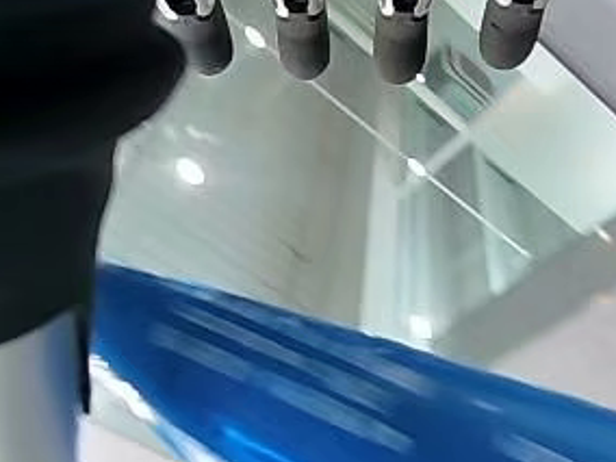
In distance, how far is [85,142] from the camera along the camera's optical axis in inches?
2.35

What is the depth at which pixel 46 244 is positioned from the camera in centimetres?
6.5

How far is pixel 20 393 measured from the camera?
0.070m

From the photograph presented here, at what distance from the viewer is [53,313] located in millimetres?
69

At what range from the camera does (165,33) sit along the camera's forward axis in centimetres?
6.6

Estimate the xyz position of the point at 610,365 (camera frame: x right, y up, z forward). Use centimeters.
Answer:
(30.9, -13.7, 68.7)

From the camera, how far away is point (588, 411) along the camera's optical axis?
0.128m

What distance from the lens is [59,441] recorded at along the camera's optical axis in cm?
7.6

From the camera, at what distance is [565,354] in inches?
27.25

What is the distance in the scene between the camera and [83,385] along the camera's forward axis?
81mm

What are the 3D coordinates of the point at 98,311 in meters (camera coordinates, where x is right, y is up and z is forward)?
(-0.043, -0.016, 0.144)
